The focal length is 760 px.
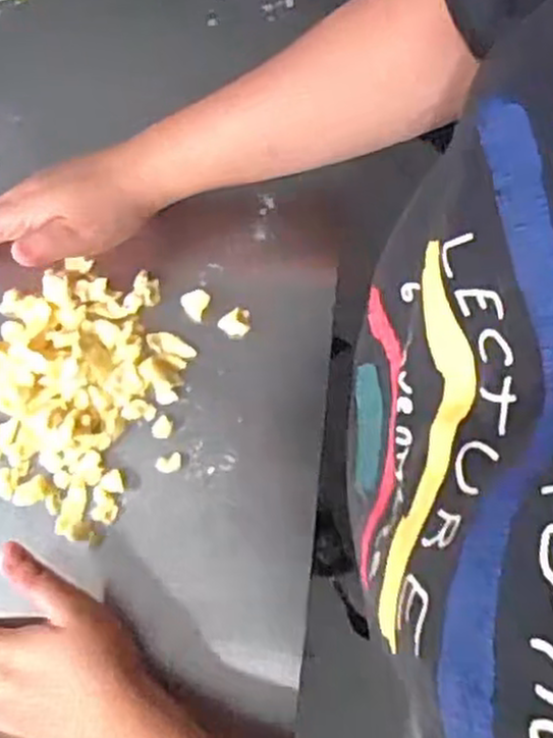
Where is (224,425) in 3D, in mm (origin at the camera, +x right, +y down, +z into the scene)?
(-34, 33, 477)

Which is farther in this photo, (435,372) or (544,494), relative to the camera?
(435,372)

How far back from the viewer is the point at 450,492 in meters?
0.227

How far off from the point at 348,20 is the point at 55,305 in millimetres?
237

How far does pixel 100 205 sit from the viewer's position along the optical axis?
1.389ft

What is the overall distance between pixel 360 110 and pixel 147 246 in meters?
0.171

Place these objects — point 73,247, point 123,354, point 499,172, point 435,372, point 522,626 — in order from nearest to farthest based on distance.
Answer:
point 522,626 < point 499,172 < point 435,372 < point 73,247 < point 123,354

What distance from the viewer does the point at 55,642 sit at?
15.90 inches

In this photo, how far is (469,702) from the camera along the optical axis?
181mm

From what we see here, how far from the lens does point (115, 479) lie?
46.1 centimetres

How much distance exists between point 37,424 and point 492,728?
1.122 ft

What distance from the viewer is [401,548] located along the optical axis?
0.239 m

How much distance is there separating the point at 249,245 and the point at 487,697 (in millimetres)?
364

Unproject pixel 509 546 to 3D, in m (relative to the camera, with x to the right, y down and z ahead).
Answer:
(0.052, 0.039, 0.185)

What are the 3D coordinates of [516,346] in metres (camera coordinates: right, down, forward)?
(0.066, -0.007, 0.221)

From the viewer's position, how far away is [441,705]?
0.189m

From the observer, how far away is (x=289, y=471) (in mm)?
479

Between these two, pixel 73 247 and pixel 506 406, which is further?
pixel 73 247

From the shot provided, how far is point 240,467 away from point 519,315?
11.07 inches

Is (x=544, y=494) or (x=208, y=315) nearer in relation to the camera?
(x=544, y=494)

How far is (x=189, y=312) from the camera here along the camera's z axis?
1.593ft

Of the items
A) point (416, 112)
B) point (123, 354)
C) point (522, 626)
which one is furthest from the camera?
point (123, 354)

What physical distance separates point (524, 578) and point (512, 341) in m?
0.070
